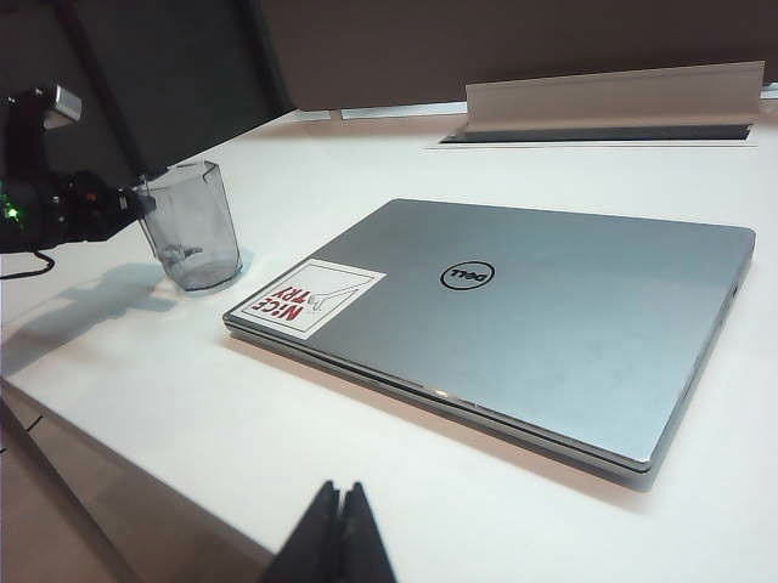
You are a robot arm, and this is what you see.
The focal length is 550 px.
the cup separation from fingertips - 44.0 cm
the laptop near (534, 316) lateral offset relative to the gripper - Right by 9.1 cm
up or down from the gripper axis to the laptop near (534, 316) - Down
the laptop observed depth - 34.5 cm
